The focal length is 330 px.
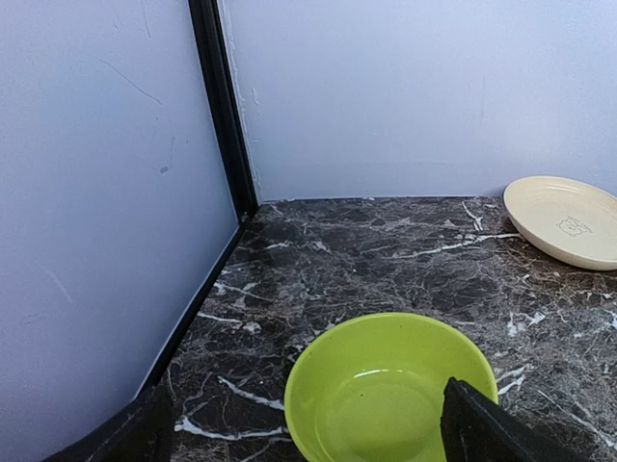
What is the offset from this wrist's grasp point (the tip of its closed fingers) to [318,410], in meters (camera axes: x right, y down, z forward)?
(0.008, 0.051, 0.083)

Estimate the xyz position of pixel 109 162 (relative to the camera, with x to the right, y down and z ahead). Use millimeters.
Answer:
(-173, -64, 261)

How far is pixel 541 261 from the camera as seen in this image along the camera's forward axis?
0.281 meters

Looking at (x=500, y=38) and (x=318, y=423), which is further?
(x=500, y=38)

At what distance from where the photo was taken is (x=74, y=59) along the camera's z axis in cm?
20.7

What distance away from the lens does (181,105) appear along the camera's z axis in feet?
1.214

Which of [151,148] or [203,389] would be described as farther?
[151,148]

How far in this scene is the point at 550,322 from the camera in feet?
0.709

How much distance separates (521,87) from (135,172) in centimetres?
48.6

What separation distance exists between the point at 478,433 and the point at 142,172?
335 millimetres

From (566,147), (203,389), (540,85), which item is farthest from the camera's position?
(566,147)

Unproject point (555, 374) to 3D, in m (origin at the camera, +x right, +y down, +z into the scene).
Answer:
(0.187, 0.104, 0.176)

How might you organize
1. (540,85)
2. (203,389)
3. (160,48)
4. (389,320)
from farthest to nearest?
(540,85), (160,48), (203,389), (389,320)

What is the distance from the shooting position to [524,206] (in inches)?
13.98

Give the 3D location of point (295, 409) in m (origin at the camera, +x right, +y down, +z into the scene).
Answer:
(-0.003, 0.093, 0.157)

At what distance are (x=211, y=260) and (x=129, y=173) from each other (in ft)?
0.577

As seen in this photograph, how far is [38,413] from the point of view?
15.8 cm

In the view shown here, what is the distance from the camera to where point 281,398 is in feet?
0.691

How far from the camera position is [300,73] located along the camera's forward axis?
416 millimetres

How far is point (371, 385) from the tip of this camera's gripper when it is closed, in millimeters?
120

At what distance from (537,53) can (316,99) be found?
1.056 feet

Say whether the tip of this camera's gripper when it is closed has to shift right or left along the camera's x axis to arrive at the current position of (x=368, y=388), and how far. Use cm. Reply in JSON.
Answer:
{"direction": "right", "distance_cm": 4.1}

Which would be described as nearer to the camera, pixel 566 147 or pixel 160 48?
pixel 160 48

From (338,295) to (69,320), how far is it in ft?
0.756

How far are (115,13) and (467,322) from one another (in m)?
0.431

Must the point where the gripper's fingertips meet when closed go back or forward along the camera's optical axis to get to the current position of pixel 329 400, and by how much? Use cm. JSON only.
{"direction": "forward", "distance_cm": 9.1}

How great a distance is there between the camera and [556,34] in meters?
0.296
